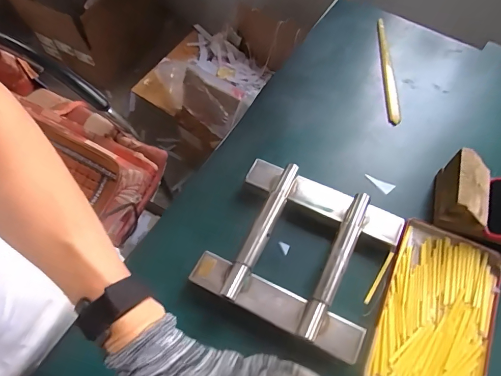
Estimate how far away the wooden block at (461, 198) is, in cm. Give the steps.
Opposite edges: (464, 147), (458, 233)
Real size ~ 10.5 cm
Apparent size = sqrt((464 - 458)**2 + (233 - 147)**2) = 86 px
Focal length ~ 370 px
Depth = focal length * real size / apparent size = 370 * 10.5 / 86 = 45.2 cm
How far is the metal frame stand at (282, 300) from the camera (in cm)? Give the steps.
Opposite edges: (202, 253), (365, 336)
Real size ~ 21.1 cm
Apparent size = sqrt((365 - 202)**2 + (336 - 253)**2) = 183 px
Depth = focal length * real size / apparent size = 370 * 21.1 / 183 = 42.7 cm
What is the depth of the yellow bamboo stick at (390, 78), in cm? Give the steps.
Opposite edges: (381, 18), (395, 125)
Real size ~ 16.9 cm
Apparent size = sqrt((395 - 381)**2 + (125 - 18)**2) = 108 px
Depth = focal length * real size / apparent size = 370 * 16.9 / 108 = 57.9 cm
